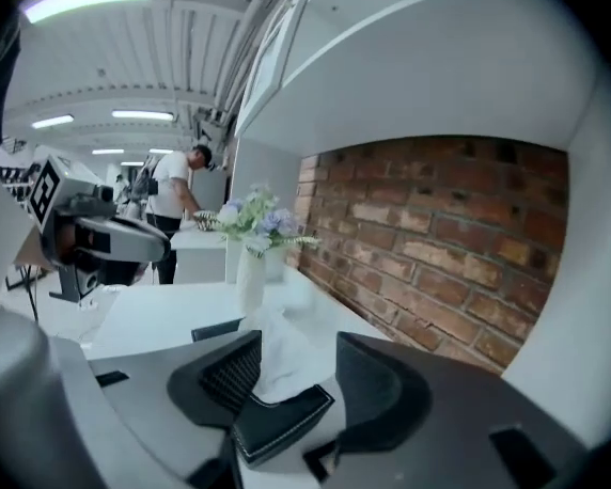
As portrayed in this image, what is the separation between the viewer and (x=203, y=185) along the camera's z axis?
6.521ft

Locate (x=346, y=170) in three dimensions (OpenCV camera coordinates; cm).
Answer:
(13.1, -23.6, 48.7)

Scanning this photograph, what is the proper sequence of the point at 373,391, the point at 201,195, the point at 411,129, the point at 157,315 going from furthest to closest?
the point at 201,195 > the point at 157,315 > the point at 411,129 > the point at 373,391

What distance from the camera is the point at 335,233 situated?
1.716ft

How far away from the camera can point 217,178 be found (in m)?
2.082

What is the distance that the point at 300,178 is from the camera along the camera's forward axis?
2.277ft

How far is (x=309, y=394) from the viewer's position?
0.485ft

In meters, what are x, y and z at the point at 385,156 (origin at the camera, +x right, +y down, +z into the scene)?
(0.209, -0.232, 0.378)

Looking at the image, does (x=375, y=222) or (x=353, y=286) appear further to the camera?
(x=353, y=286)

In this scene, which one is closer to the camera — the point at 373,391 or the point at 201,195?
the point at 373,391

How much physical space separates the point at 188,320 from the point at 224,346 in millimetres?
394

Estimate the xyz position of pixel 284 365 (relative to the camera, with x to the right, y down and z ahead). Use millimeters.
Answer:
(-25, 151, 170)

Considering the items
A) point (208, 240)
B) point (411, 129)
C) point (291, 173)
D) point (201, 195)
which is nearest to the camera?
point (411, 129)

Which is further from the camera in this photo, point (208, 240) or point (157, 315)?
point (208, 240)

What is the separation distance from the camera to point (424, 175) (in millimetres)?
302

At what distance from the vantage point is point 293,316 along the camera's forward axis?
43.7 cm

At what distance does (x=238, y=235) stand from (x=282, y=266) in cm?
35.5

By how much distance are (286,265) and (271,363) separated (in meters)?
0.462

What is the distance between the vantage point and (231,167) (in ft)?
7.217

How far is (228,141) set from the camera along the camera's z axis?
2.738 m

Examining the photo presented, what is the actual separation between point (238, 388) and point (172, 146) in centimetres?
460.2

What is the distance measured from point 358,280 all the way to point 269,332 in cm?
31.0

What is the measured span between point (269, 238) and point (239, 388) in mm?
267
